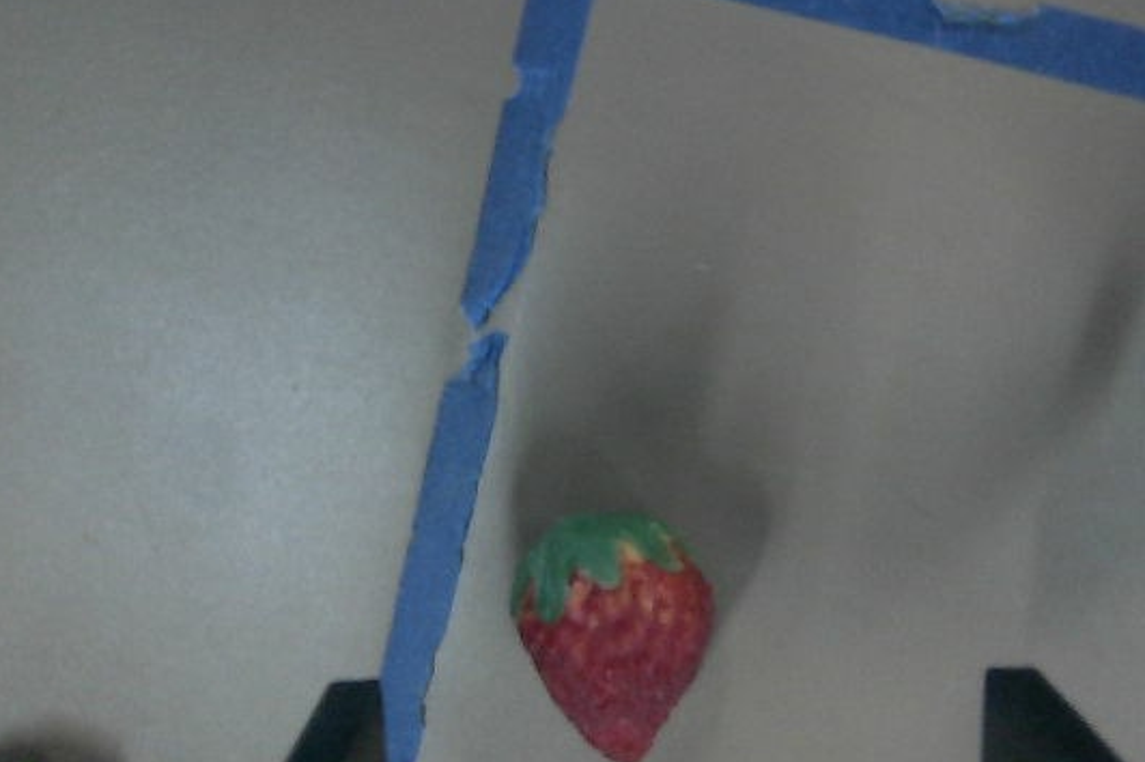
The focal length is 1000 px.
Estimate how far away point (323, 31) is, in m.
0.156
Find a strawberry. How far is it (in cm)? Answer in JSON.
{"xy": [610, 595], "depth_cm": 14.7}
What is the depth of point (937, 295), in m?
0.160
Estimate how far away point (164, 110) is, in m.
0.160
